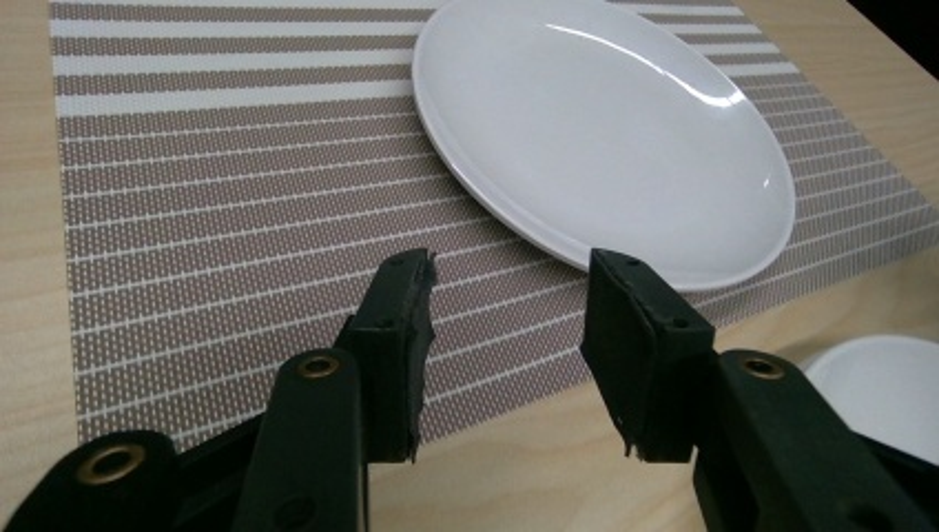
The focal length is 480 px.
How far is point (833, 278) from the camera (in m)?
0.25
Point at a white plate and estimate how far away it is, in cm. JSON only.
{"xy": [601, 138], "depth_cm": 25.3}
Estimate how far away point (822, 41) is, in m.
0.41
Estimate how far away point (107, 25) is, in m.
0.20
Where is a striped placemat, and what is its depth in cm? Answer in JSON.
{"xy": [255, 176], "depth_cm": 18.5}
